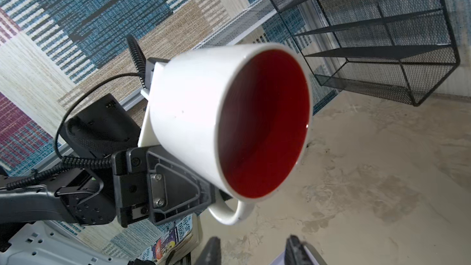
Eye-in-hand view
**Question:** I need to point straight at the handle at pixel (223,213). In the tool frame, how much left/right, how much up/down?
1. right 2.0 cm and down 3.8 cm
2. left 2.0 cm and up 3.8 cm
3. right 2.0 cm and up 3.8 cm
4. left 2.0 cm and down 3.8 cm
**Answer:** 4

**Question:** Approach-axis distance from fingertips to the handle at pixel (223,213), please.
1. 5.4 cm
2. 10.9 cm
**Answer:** 1

